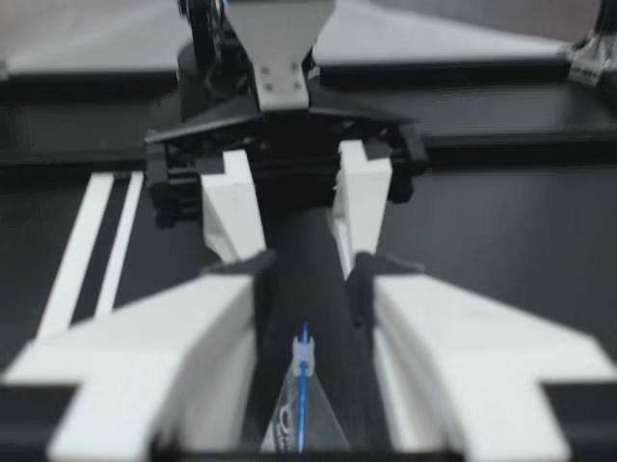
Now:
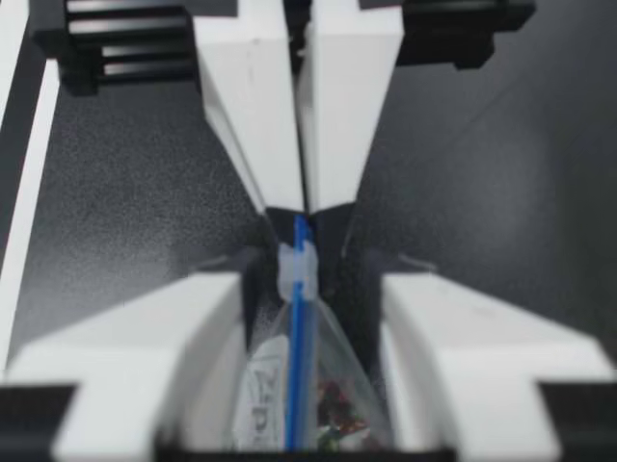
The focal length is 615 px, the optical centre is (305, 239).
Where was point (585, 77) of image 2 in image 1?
[514, 256]
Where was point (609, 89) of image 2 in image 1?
[533, 264]
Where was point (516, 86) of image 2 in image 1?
[463, 264]
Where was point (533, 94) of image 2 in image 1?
[476, 269]
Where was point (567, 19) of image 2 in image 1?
[497, 218]
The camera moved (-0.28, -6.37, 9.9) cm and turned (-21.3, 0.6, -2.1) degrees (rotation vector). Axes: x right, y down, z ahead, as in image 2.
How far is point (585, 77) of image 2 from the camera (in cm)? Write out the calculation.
In image 1: (514, 256)
Lens distortion: small
Without the rotation = (514, 256) rotated by (21.3, -0.6, 2.1) degrees = (522, 27)
Disparity in x = 522 − 585 = -63 px
Pixels from centre = 522 − 305 = 217 px
Depth = (focal length × move right − pixels from centre × move ahead) ÷ disparity = (615 × (-0.28) − 217 × 9.9) ÷ (-63) = (-172.2 − 2148.3) ÷ (-63) = -2320.5 ÷ (-63) = 36.8 cm
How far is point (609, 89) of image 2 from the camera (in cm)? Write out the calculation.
In image 1: (533, 264)
Lens distortion: small
Without the rotation = (533, 264) rotated by (21.3, -0.6, 2.1) degrees = (541, 37)
Disparity in x = 541 − 609 = -68 px
Pixels from centre = 541 − 305 = 236 px
Depth = (focal length × move right − pixels from centre × move ahead) ÷ disparity = (615 × (-0.28) − 236 × 9.9) ÷ (-68) = (-172.2 − 2336.4) ÷ (-68) = -2508.6 ÷ (-68) = 36.9 cm
